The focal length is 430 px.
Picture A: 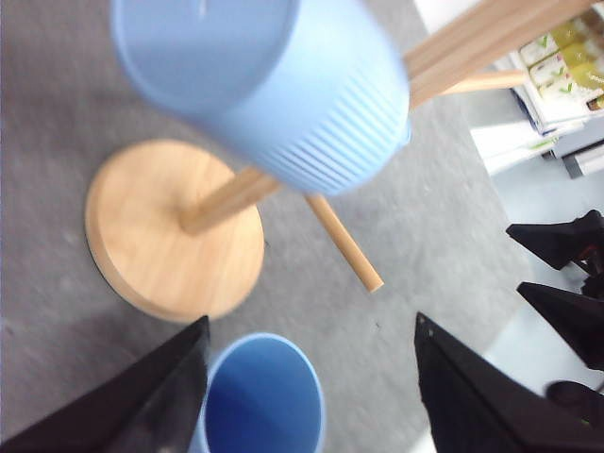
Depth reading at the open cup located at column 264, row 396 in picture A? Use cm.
29.2
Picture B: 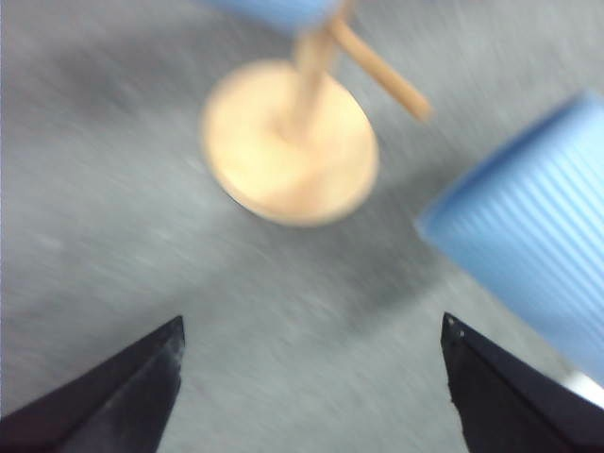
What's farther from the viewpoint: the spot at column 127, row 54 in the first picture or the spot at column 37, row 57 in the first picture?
spot at column 37, row 57 in the first picture
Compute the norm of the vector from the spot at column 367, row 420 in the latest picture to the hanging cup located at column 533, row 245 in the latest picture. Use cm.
20.3
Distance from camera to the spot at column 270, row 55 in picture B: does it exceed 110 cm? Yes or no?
no
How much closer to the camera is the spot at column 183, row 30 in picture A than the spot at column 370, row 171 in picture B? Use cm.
26.4
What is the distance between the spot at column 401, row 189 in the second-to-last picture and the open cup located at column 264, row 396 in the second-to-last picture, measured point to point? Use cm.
41.0
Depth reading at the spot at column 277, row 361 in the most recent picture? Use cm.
32.2
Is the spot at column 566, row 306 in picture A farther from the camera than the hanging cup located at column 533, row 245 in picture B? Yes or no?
yes
